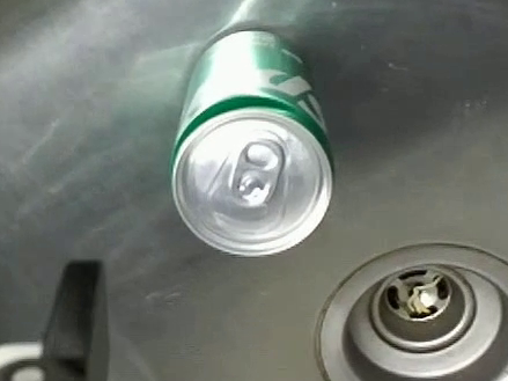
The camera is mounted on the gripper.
How far is the drain @ 431,338 from where the picture was taken?
A) 42 cm B) 64 cm
-> A)
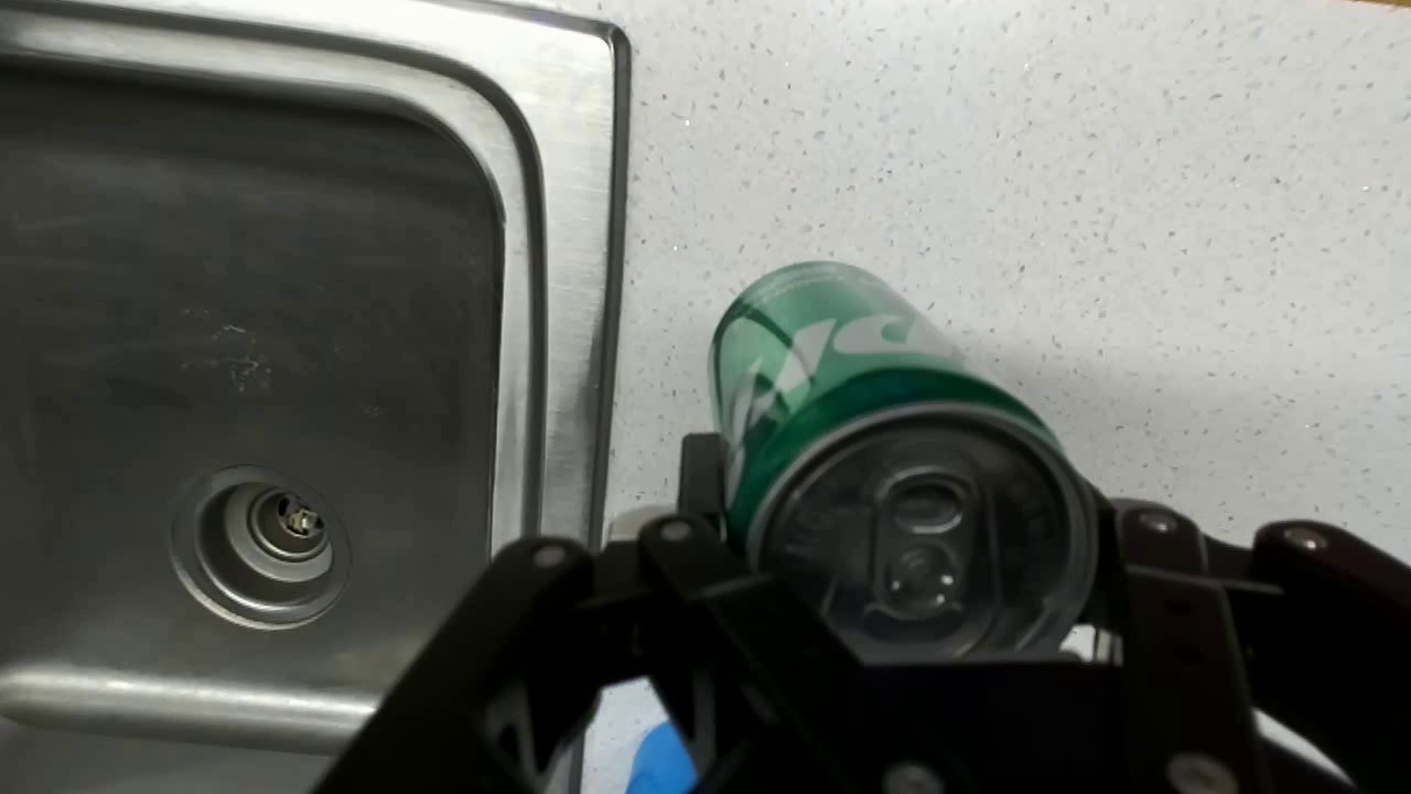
How far is the green Sprite can from where the picture was taken?
A) 7 cm B) 13 cm
-> B)
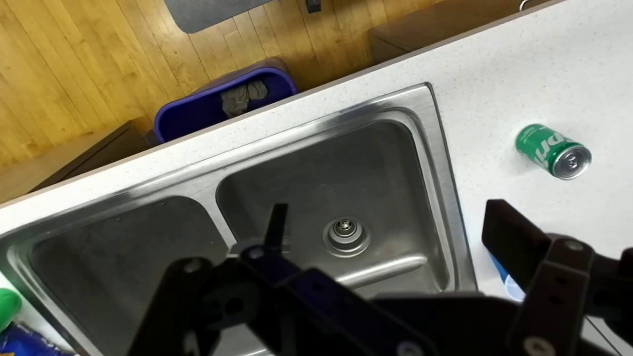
How far is the drain @ 346,231 from where the picture was taken?
A) 115 cm B) 81 cm
-> B)
